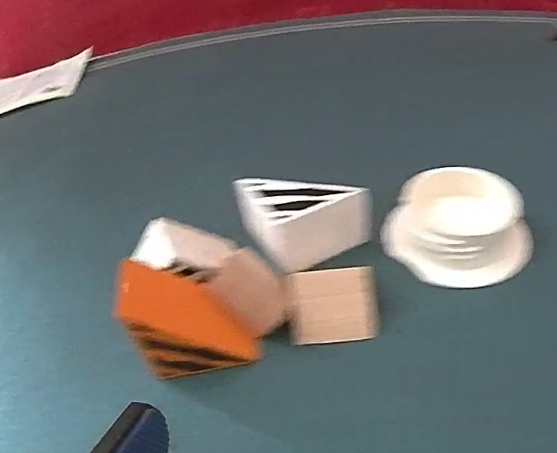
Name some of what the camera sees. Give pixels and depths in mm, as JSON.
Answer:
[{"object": "white striped wedge", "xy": [311, 213], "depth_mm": 203}, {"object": "white round cap", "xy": [459, 225], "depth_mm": 196}, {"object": "orange striped block", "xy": [182, 317], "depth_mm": 176}, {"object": "paper slip", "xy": [30, 88], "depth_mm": 472}]

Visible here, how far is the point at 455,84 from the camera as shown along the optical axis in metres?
0.350

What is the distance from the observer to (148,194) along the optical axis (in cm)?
28.9

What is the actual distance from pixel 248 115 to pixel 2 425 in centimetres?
25.2

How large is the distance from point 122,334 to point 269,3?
0.429 m

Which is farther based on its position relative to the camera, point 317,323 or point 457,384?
point 317,323

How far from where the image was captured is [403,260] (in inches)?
8.44

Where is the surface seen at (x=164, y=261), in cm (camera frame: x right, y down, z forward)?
(-4.7, 1.4, 19.9)

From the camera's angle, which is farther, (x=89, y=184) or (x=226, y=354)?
(x=89, y=184)

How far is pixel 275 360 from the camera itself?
0.607 feet

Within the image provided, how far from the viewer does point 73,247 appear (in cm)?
26.1

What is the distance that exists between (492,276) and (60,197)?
0.262 meters

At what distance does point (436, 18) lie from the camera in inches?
18.73

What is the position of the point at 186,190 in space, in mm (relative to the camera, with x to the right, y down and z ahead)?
(-54, -21, 285)

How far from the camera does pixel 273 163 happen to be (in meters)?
0.293

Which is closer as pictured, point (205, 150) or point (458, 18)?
point (205, 150)

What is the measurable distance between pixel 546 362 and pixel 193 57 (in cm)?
41.2

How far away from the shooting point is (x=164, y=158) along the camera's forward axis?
0.317 meters
